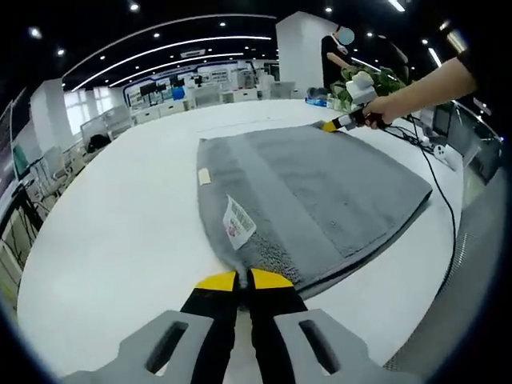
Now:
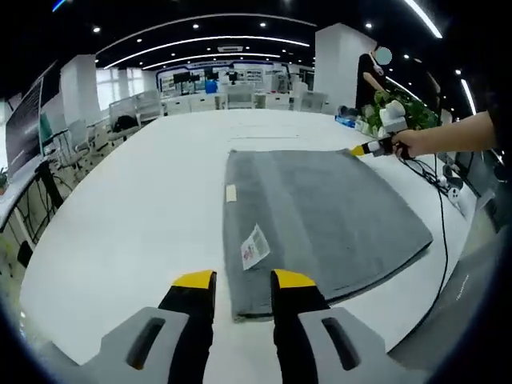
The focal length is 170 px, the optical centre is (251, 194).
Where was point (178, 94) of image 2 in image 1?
[147, 106]
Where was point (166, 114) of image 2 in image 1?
[136, 124]
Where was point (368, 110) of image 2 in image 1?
[337, 87]
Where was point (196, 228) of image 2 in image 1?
[169, 217]
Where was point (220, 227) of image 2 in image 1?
[195, 211]
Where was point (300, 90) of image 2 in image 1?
[267, 82]
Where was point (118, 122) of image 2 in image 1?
[91, 143]
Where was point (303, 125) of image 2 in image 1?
[273, 109]
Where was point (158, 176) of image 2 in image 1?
[128, 177]
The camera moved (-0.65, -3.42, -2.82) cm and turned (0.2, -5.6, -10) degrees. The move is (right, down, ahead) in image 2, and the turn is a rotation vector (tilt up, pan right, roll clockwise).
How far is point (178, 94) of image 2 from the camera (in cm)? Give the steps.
In image 1: (147, 106)
Lens distortion: too large to triangulate
Estimated depth: about 468.6 cm
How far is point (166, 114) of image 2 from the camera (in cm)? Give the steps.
In image 1: (136, 124)
Lens distortion: too large to triangulate
Estimated depth: about 232.1 cm
